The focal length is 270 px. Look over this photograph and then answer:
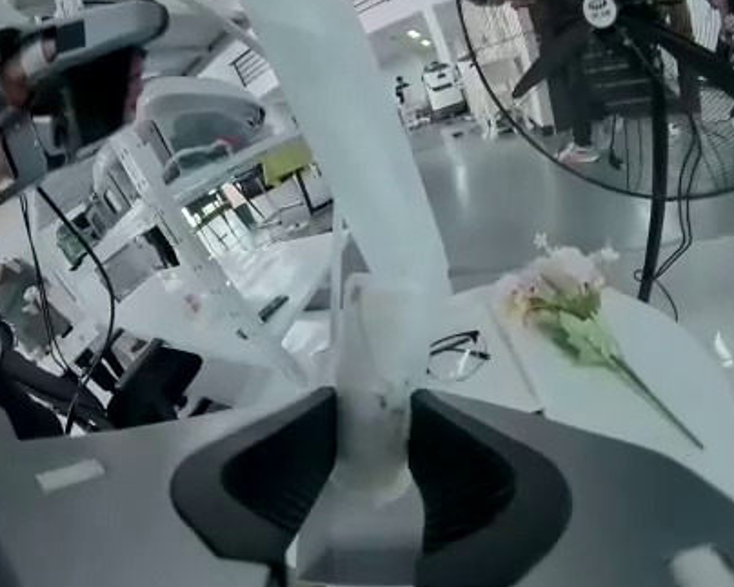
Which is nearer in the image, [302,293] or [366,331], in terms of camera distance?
[366,331]

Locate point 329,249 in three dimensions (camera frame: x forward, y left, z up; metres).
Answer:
(1.016, 0.141, 0.162)

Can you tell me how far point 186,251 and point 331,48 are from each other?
1.930 feet

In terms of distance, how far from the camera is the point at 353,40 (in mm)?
533

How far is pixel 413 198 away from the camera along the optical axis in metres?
0.83

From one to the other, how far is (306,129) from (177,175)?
36.8 cm

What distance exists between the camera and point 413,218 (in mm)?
854

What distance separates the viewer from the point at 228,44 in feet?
2.18

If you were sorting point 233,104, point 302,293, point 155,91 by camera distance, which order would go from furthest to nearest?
point 302,293, point 233,104, point 155,91

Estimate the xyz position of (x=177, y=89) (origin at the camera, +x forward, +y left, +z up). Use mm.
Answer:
(438, 426, 430)

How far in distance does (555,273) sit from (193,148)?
2.285ft

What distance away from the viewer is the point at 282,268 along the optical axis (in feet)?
3.48

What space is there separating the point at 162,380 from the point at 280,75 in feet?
4.49

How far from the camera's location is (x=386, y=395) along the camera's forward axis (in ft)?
0.32

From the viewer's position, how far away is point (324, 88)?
0.59 meters

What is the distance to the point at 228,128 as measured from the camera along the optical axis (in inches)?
21.55

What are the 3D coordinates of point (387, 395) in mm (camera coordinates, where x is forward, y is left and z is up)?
(96, -7, -37)

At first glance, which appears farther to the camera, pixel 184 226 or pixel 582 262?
pixel 184 226

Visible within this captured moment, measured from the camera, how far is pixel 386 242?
2.837 feet

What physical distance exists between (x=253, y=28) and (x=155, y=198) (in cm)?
55.2

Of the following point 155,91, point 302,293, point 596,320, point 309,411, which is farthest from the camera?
point 302,293

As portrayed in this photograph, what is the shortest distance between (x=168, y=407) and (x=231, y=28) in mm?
1522

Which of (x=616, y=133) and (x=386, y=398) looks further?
(x=616, y=133)
